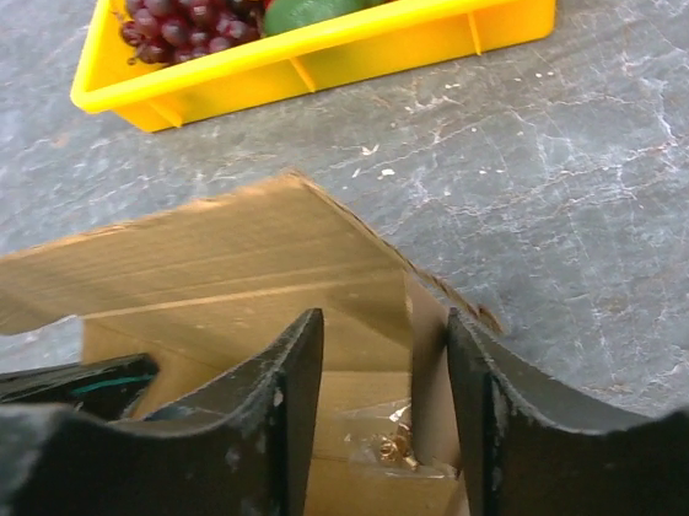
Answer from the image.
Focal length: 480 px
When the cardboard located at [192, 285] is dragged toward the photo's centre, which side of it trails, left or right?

left

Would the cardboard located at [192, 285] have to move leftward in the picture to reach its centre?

no

